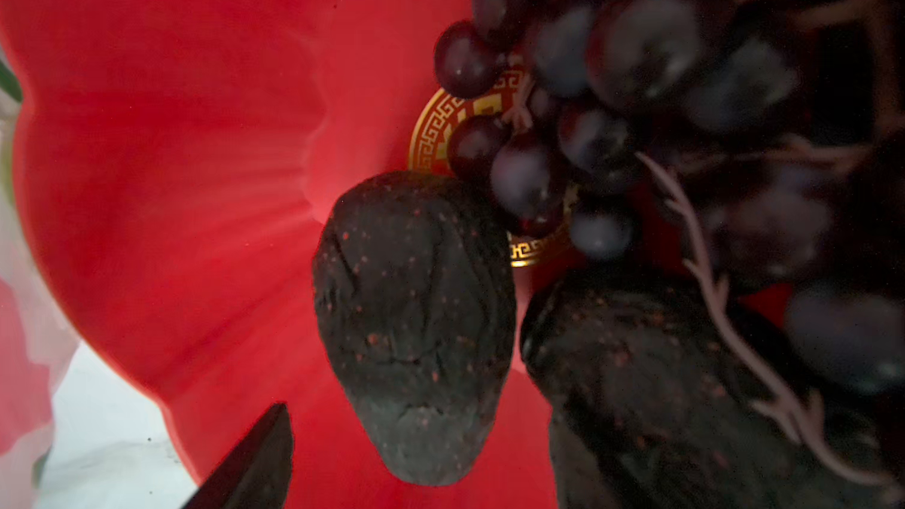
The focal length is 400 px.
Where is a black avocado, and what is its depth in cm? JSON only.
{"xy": [411, 331], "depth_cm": 9.1}
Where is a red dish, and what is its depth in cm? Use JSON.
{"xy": [169, 106], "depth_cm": 11.5}
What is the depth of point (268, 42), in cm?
11.9
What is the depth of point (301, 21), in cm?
11.9
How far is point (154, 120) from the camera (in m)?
0.114
